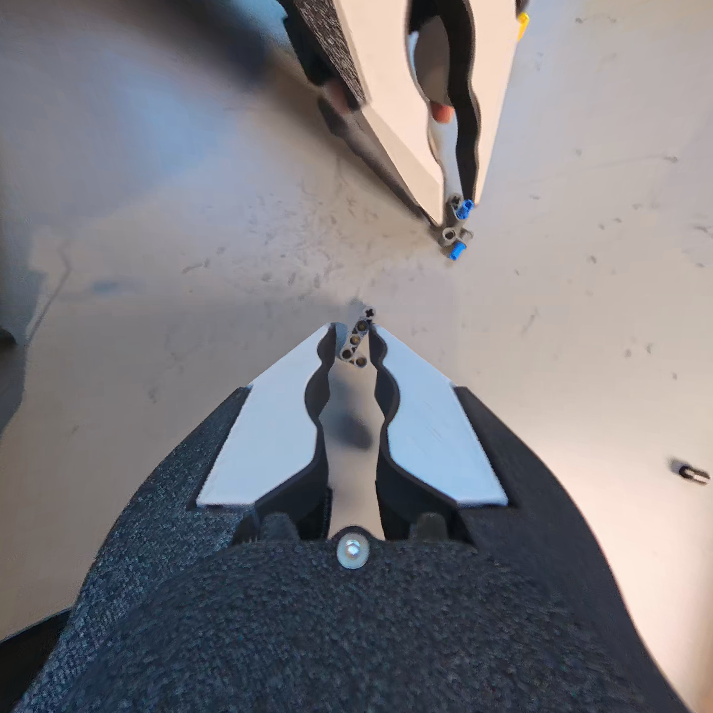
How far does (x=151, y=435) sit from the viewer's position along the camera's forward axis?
0.155 m

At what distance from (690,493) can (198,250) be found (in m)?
0.291

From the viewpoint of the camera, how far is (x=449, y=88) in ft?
0.419

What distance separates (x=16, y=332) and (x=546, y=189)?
29.9cm

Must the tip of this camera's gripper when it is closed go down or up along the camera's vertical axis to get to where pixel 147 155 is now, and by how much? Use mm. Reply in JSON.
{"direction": "up", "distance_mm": 98}

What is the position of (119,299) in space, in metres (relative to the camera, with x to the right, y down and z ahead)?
(-0.128, -0.030, 0.161)

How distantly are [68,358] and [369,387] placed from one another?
160 millimetres

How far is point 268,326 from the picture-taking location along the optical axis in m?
0.161

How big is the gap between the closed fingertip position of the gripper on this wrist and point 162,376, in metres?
0.106

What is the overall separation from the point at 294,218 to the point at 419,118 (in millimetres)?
78

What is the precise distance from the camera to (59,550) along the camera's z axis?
150 millimetres

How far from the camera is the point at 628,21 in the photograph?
17.7 centimetres

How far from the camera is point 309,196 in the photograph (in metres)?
0.167

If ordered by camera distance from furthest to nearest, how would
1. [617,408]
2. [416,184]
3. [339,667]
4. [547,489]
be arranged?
[617,408]
[416,184]
[547,489]
[339,667]

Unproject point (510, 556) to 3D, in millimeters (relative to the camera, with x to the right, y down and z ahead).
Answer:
(28, 36, 54)

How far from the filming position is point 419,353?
0.527ft

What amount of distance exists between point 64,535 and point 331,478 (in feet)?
0.448

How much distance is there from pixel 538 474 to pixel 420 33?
0.186 metres

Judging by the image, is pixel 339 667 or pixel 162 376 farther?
pixel 162 376

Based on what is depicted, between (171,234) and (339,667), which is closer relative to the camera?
(339,667)

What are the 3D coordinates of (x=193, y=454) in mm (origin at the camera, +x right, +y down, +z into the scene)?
(-39, 24, 72)

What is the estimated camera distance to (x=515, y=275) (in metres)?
0.164

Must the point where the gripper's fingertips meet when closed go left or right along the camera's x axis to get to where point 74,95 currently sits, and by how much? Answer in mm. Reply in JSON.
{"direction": "left", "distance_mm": 160}

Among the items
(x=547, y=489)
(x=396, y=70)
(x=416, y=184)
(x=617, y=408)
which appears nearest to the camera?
(x=547, y=489)

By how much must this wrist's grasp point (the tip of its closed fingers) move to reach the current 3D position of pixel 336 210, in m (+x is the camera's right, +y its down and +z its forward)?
(-0.011, -0.067, 0.014)

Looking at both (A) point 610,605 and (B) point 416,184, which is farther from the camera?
(B) point 416,184

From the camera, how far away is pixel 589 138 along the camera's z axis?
0.171m
